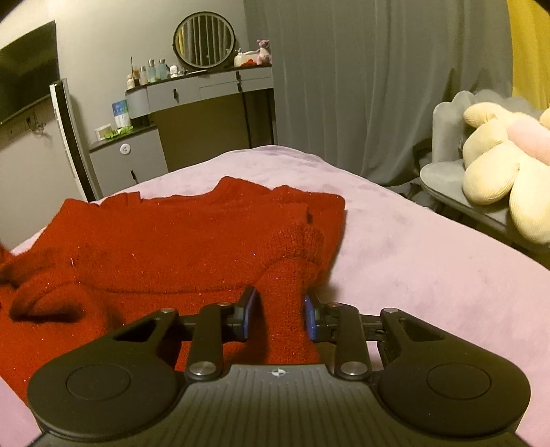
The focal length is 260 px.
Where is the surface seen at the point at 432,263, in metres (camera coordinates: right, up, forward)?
(0.156, -0.031, 0.225)

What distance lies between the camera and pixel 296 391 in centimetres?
5.0

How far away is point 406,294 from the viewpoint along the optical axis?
198 millimetres

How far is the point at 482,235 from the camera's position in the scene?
25.4 centimetres

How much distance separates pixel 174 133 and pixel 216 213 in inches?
62.16

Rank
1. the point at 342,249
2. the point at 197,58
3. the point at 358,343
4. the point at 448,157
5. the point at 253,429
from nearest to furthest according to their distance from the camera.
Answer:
1. the point at 253,429
2. the point at 358,343
3. the point at 342,249
4. the point at 448,157
5. the point at 197,58

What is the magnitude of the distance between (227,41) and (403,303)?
1.888m

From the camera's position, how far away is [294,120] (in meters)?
1.385

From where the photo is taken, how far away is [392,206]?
1.061 ft

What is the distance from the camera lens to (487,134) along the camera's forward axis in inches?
18.08

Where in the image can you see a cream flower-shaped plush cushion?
(498, 179)

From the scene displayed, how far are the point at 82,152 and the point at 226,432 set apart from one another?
161.4 centimetres

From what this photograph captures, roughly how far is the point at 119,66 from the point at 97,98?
0.239m

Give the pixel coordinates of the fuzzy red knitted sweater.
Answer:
(165, 248)

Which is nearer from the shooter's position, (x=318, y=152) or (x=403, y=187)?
(x=403, y=187)

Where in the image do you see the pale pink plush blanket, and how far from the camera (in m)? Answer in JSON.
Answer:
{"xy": [413, 261], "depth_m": 0.231}

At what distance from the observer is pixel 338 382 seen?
0.169 ft

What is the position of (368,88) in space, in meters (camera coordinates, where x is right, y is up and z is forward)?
(0.377, 0.605, 0.906)

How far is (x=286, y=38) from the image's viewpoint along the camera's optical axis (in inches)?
44.10

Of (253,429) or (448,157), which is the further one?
(448,157)
